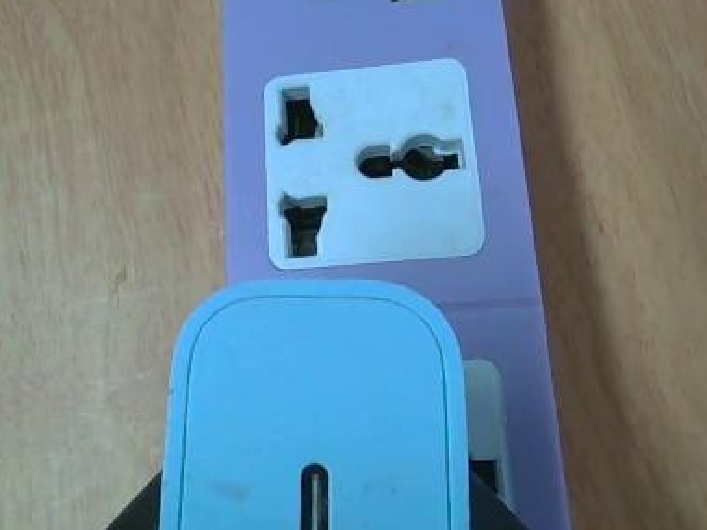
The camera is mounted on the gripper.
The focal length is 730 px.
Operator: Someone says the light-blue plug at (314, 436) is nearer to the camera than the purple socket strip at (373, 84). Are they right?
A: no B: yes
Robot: B: yes
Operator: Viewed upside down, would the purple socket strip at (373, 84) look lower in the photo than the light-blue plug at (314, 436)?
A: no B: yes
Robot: B: yes
